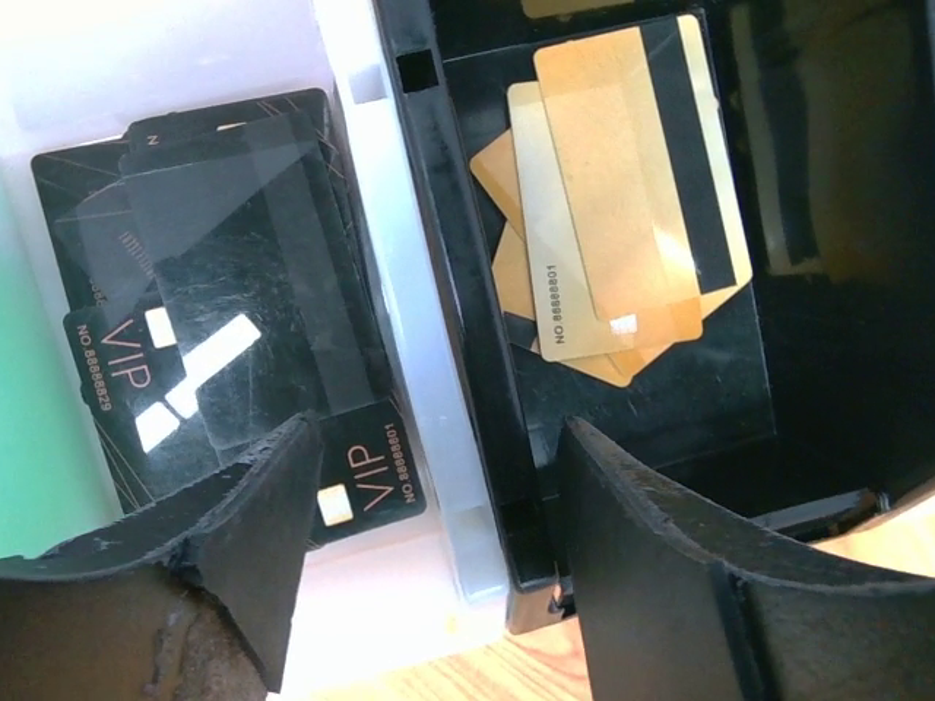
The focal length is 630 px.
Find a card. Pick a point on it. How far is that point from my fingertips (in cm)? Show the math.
Where the fingertips would meet: pixel (438, 431), depth ≈ 14.9 cm
Card: pixel (598, 91), depth ≈ 19.5 cm
Ahead = object depth - fingertip depth = 19.5 - 14.9 = 4.6 cm
Right of the fingertips ≈ 4.9 cm
Down from the fingertips ≈ -10.0 cm
Total distance = √(ahead² + right² + down²) = √(4.6² + 4.9² + (-10.0)²) = 12.0 cm
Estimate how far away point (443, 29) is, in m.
0.182
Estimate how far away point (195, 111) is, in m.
0.175
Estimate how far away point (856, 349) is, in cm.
17.3
